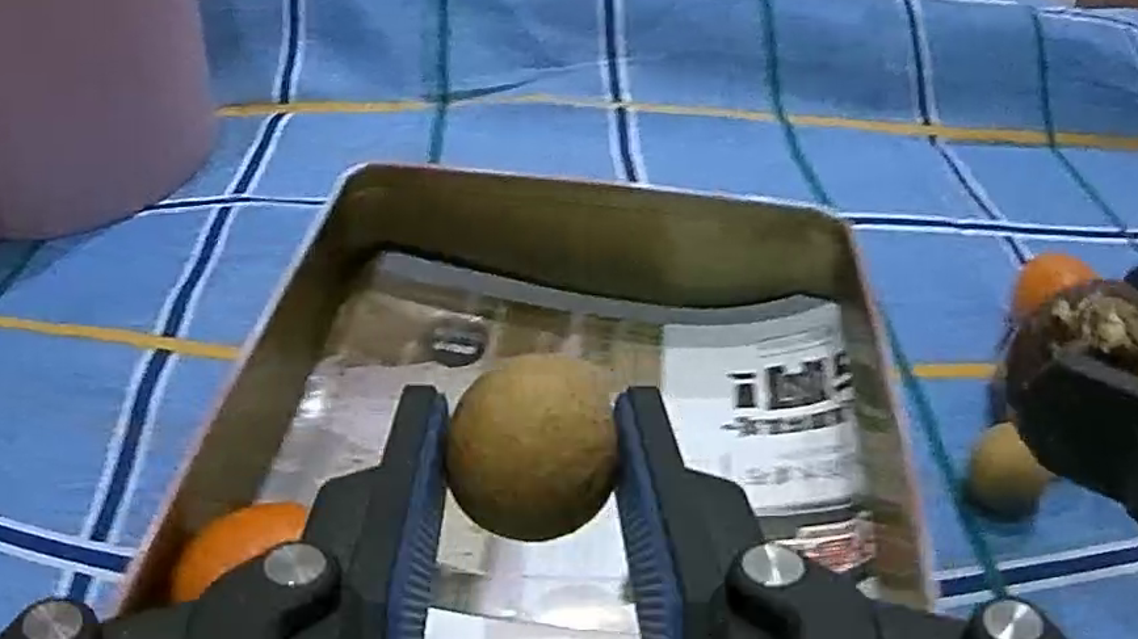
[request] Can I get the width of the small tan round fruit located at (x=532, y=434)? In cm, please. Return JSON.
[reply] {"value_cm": 2.3}
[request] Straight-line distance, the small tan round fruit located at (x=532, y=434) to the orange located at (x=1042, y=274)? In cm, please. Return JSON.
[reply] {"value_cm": 21.9}
